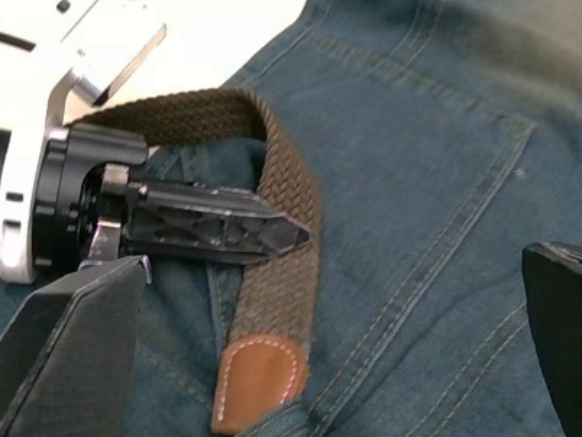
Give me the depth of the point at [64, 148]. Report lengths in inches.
7.9 inches

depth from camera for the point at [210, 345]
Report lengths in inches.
8.6 inches

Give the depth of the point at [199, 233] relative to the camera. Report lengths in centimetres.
21.9 centimetres

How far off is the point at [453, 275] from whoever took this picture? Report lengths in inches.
9.0 inches

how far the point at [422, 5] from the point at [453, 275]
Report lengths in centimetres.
17.9 centimetres

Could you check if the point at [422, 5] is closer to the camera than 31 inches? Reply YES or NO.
YES

